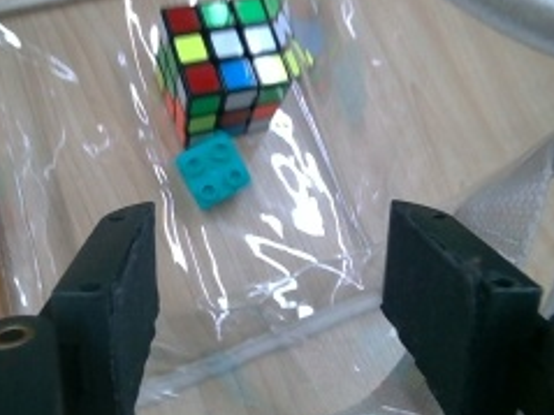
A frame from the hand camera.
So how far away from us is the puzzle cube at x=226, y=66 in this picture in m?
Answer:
0.250
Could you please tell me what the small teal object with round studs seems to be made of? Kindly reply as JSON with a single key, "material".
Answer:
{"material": "plastic"}
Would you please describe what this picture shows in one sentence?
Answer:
Two black gripper fingers reach toward a teal studded toy brick and a colorful scrambled puzzle cube, with shiny clear plastic over a light wood-look surface.
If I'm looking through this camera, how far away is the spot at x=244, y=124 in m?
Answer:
0.285
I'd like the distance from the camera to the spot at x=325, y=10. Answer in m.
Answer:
0.350
